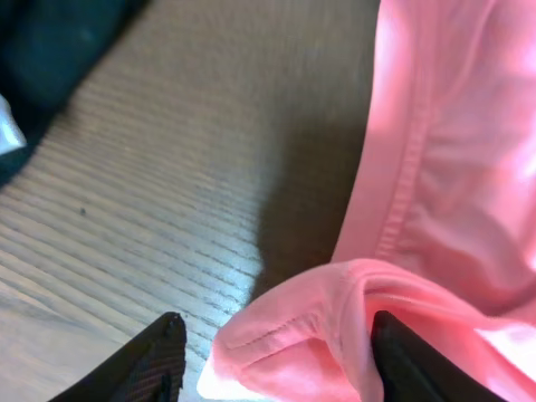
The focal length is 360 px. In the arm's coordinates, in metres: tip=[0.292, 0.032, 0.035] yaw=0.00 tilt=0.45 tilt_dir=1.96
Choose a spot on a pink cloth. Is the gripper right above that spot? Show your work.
Pink cloth: at (485, 221)
Where the gripper would land: (278, 308)
Offset right in the image ≈ 0.069 m
Offset up in the image ≈ 0.027 m
Image right, in the arm's axes = (cos(yaw), sin(yaw)) = (cos(0.00), sin(0.00)) = (1.000, 0.000)
Image up, in the arm's axes = (-sin(yaw), cos(yaw)) = (0.000, 1.000)
Move = offset right * image right + offset up * image up = 0.069 * (1.000, 0.000) + 0.027 * (0.000, 1.000) = (0.069, 0.027) m
Goal = tip + move = (0.292, 0.032) + (0.069, 0.027) = (0.361, 0.059) m
Length of the move = sqrt(0.069^2 + 0.027^2) = 0.074 m
Lined up (within 0.02 m)? 0.074 >= 0.02, so no
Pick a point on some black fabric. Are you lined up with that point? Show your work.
Black fabric: at (46, 38)
Where the gripper would land: (278, 308)
Offset right in the image ≈ -0.084 m
Offset up in the image ≈ 0.089 m
Image right, in the arm's axes = (cos(yaw), sin(yaw)) = (cos(0.00), sin(0.00)) = (1.000, 0.000)
Image up, in the arm's axes = (-sin(yaw), cos(yaw)) = (0.000, 1.000)
Move = offset right * image right + offset up * image up = -0.084 * (1.000, 0.000) + 0.089 * (0.000, 1.000) = (-0.084, 0.089) m
Goal = tip + move = (0.292, 0.032) + (-0.084, 0.089) = (0.208, 0.121) m
Length of the move = sqrt((-0.084)^2 + 0.089^2) = 0.122 m
Lined up (within 0.02 m)? 0.122 >= 0.02, so no
